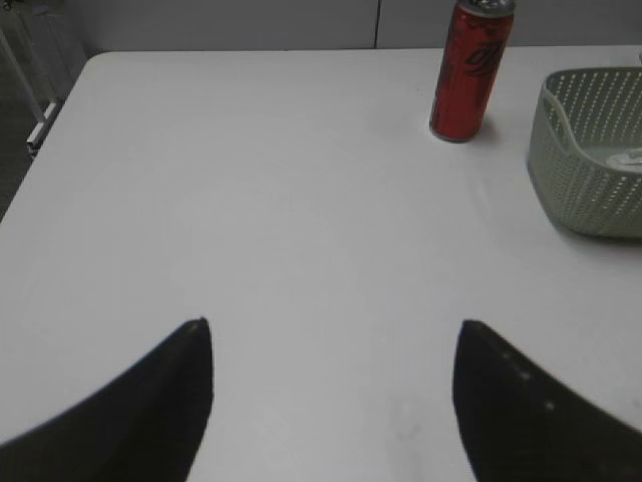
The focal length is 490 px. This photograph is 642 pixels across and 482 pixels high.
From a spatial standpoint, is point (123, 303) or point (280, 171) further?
point (280, 171)

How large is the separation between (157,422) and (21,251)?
443 millimetres

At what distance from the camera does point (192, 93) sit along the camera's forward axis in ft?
2.031

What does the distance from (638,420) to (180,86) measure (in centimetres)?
58.0

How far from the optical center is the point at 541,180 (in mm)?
475

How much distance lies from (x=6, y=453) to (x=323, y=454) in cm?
29.5

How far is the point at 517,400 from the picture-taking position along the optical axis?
0.281ft

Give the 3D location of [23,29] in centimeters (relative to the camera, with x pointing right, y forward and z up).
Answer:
(-39.8, 66.6, 26.1)

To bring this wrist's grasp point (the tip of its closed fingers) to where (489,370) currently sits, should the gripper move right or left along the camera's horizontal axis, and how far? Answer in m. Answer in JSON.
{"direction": "right", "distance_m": 0.030}

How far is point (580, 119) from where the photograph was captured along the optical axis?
526 mm

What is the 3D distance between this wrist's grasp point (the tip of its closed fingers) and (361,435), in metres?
0.246

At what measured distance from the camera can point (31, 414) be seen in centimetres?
35.5

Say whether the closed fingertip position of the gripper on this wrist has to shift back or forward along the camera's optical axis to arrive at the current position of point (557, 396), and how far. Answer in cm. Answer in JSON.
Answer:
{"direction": "back", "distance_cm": 3.6}

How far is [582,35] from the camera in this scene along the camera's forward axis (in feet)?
2.358

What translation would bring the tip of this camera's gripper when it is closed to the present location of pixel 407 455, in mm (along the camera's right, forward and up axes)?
(55, 211, -118)

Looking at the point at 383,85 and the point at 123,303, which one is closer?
the point at 123,303

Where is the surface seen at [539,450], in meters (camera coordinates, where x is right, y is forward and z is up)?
(0.034, 0.077, -0.035)

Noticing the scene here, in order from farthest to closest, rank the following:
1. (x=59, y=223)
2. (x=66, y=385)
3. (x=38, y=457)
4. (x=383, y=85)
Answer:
(x=383, y=85) > (x=59, y=223) > (x=66, y=385) > (x=38, y=457)

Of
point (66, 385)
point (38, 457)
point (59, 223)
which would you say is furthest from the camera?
point (59, 223)

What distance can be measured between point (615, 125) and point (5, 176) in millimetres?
1680

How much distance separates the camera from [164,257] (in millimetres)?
446

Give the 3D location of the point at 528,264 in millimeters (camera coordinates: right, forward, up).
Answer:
(179, 429, -35)

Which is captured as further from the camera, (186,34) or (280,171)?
(186,34)

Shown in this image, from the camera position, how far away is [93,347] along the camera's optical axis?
38.9cm

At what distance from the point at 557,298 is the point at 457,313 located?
0.281 feet

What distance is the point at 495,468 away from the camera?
0.095 m

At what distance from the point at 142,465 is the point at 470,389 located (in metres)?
0.066
